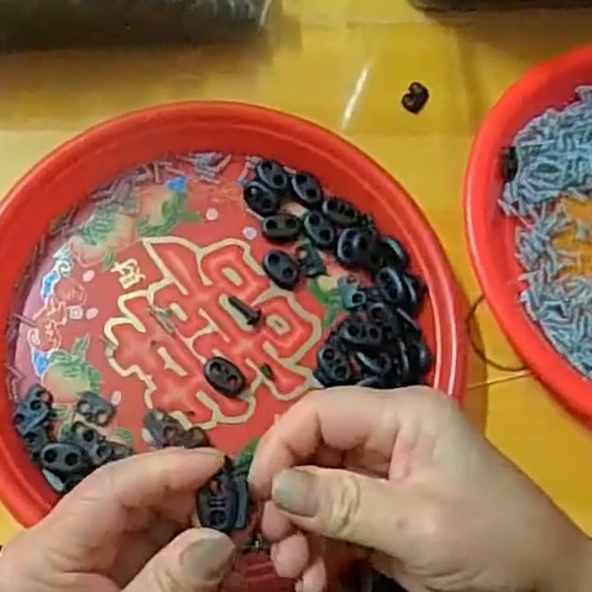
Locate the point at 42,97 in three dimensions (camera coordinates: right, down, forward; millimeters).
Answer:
(-169, -133, 466)

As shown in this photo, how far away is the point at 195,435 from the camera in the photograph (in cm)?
34.6

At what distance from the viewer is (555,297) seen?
1.274 ft

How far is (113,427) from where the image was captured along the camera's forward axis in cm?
34.1

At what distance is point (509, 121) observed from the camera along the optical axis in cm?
40.5

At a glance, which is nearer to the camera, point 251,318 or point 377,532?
point 377,532

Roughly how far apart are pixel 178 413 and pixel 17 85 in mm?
256

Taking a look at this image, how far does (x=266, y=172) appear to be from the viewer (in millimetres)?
386

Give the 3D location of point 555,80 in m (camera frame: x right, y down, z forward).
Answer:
(0.143, -0.120, 0.414)

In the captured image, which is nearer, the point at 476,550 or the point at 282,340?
the point at 476,550

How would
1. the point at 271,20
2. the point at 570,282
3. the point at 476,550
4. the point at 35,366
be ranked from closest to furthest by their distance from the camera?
the point at 476,550 < the point at 35,366 < the point at 570,282 < the point at 271,20

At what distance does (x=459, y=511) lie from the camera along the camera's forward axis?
23.7 cm

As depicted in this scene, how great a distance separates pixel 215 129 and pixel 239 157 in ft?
0.09

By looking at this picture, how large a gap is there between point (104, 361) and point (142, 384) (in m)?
0.02

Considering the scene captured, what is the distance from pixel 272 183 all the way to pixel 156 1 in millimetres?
114

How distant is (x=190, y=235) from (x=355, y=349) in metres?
0.10

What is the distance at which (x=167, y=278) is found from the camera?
0.37 meters

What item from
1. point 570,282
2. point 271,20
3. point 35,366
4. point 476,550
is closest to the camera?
point 476,550

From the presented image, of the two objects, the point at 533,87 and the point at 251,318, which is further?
the point at 533,87

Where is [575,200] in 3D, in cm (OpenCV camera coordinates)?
(15.2, -5.2, 40.8)

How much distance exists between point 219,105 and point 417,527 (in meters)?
0.23

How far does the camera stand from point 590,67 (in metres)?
0.42

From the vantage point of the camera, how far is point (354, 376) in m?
0.36
